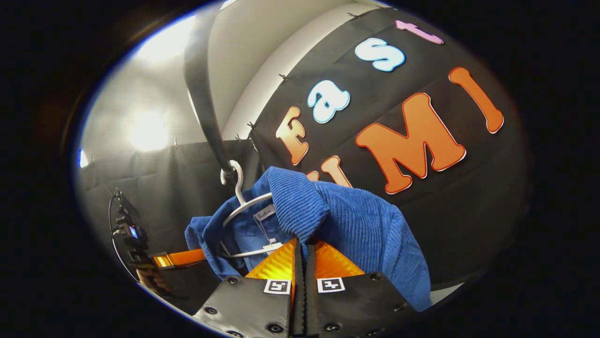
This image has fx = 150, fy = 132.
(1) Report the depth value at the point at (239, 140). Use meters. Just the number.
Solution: 1.119
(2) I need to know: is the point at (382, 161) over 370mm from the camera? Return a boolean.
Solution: True
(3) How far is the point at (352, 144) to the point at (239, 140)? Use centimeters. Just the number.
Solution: 89.4
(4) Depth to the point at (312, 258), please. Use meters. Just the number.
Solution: 0.097
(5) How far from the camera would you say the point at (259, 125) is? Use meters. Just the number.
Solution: 1.079
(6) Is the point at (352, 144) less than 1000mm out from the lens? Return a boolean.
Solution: True
